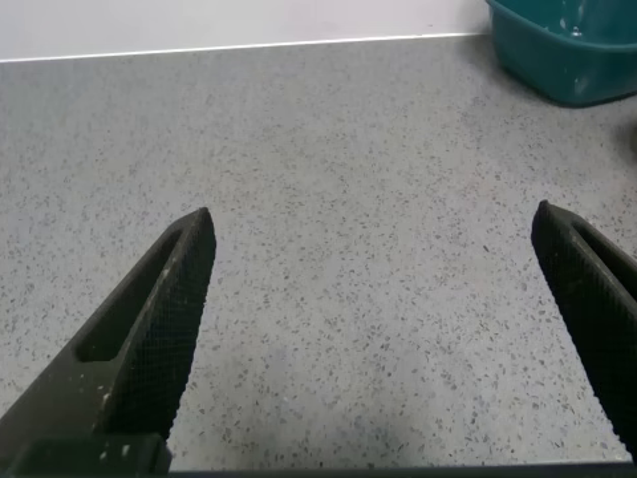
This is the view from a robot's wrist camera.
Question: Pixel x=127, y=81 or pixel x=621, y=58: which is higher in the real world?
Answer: It's pixel x=621, y=58.

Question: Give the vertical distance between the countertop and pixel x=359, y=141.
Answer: Its height is 0 millimetres.

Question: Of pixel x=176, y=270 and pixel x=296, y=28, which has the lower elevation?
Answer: Pixel x=296, y=28 is lower.

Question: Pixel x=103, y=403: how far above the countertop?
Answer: It's 177 millimetres up.

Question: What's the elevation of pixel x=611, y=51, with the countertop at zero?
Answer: It's 74 millimetres up.

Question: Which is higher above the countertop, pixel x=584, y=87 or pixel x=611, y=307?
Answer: It's pixel x=611, y=307.

